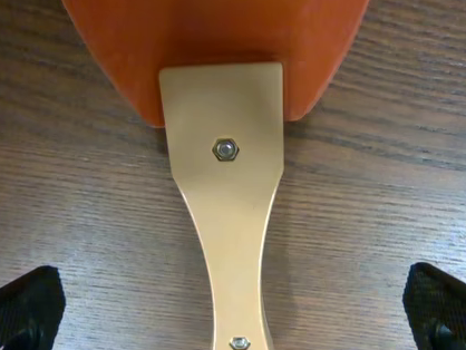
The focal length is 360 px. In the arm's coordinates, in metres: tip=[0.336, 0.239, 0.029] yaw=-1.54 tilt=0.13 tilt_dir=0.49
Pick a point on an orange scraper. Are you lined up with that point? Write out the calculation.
Orange scraper: at (219, 31)
Where the gripper would land: (237, 238)
Gap right in the image ≈ -0.006 m
Gap up in the image ≈ 0.062 m
Image right, in the arm's axes = (cos(yaw), sin(yaw)) = (cos(-1.54), sin(-1.54)) = (0.031, -1.000)
Image up, in the arm's axes = (-sin(yaw), cos(yaw)) = (1.000, 0.031)
Move = gap right · image right + gap up · image up = -0.006 · (0.031, -1.000) + 0.062 · (1.000, 0.031) = (0.062, 0.008) m
Target = tip + move = (0.336, 0.239) + (0.062, 0.008) = (0.398, 0.247) m
Distance to move = √(0.062² + 0.008²) = 0.063 m
Lined up (within 0.02 m)? 0.063 ≥ 0.02, so no
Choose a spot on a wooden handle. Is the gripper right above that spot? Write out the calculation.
Wooden handle: at (221, 99)
Where the gripper would land: (237, 238)
Gap right in the image ≈ -0.005 m
Gap up in the image ≈ 0.045 m
Image right, in the arm's axes = (cos(yaw), sin(yaw)) = (cos(-1.54), sin(-1.54)) = (0.031, -1.000)
Image up, in the arm's axes = (-sin(yaw), cos(yaw)) = (1.000, 0.031)
Move = gap right · image right + gap up · image up = -0.005 · (0.031, -1.000) + 0.045 · (1.000, 0.031) = (0.045, 0.006) m
Target = tip + move = (0.336, 0.239) + (0.045, 0.006) = (0.381, 0.245) m
Distance to move = √(0.045² + 0.006²) = 0.045 m
Lined up (within 0.02 m)? 0.045 ≥ 0.02, so no
